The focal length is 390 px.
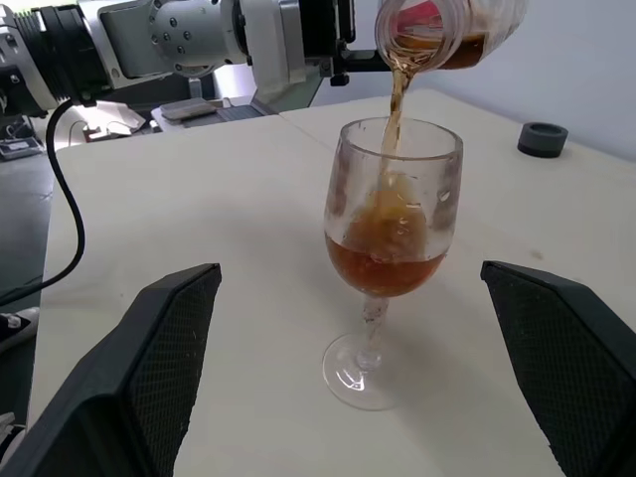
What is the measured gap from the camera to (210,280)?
0.09 metres

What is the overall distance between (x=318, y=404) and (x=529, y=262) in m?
0.25

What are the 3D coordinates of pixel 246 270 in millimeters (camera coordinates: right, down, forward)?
(-58, 28, 350)

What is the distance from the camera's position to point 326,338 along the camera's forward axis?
0.947ft

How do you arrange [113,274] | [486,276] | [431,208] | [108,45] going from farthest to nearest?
[113,274] > [108,45] > [431,208] > [486,276]

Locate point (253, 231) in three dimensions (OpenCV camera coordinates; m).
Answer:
(-0.060, -0.009, 0.405)

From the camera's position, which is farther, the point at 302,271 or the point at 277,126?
the point at 277,126

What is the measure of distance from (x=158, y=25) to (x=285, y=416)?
0.26 m

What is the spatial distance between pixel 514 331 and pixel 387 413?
17.5 centimetres

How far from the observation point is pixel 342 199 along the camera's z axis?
20.1cm

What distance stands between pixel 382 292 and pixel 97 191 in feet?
1.31

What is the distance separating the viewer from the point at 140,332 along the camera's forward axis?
6.6cm

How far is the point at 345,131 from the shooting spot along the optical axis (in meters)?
0.21

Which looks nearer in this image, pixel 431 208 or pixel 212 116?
pixel 431 208

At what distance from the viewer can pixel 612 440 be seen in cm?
6.2

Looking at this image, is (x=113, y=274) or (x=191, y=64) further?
(x=113, y=274)

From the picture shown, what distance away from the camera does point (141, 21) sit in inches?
9.72

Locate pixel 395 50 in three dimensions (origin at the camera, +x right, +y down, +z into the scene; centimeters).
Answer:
(3.8, -8.7, 18.0)

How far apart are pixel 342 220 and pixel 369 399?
12.3 cm

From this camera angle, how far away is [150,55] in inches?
10.18

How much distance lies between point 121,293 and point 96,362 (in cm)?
29.2

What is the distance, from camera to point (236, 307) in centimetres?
31.2

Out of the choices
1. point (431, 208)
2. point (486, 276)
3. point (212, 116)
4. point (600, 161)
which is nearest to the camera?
point (486, 276)
